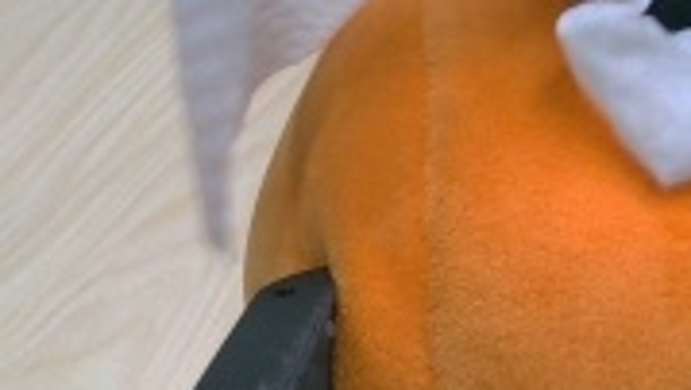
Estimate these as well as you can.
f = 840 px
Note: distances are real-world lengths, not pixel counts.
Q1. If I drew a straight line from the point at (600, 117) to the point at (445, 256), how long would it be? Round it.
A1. 3 cm.

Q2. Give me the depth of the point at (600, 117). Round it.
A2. 10 cm.

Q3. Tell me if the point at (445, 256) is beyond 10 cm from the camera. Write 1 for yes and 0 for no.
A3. 0

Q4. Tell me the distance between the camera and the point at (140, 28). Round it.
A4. 39 cm.

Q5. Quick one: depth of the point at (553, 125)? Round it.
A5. 10 cm.

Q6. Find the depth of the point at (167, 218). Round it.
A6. 28 cm.

